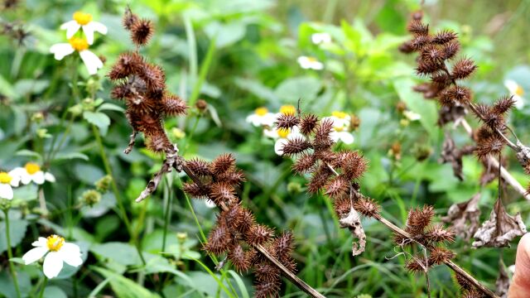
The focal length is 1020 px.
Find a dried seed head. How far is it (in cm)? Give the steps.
Location: (219, 240)
Edge pixels: (213, 253), (224, 224)
Size in the image = √((224 - 213)² + (253 - 224)²) = 31 px
Actual size ≈ 1.6 cm
Depth = focal length · actual size / size in the image = 1020 · 1.6 / 31 = 52.6 cm
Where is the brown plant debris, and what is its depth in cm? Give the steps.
Location: (499, 228)
Edge pixels: (473, 245), (520, 214)
Size in the image = √((520 - 473)² + (245 - 214)²) = 56 px
Actual size ≈ 3.4 cm
Depth = focal length · actual size / size in the image = 1020 · 3.4 / 56 = 61.9 cm
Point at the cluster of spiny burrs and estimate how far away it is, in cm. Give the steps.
Location: (145, 89)
Edge pixels: (127, 10), (158, 151)
Size in the image = √((158 - 127)² + (151 - 10)²) = 144 px
Actual size ≈ 7.6 cm
Depth = focal length · actual size / size in the image = 1020 · 7.6 / 144 = 53.8 cm
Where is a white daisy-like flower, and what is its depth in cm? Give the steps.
Location: (54, 254)
Edge pixels: (24, 254), (80, 255)
Size in the image = √((80 - 24)² + (255 - 254)²) = 56 px
Actual size ≈ 3.4 cm
Depth = focal length · actual size / size in the image = 1020 · 3.4 / 56 = 61.9 cm
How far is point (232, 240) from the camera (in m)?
0.54
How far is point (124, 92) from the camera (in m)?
0.54
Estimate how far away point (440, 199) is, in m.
0.91
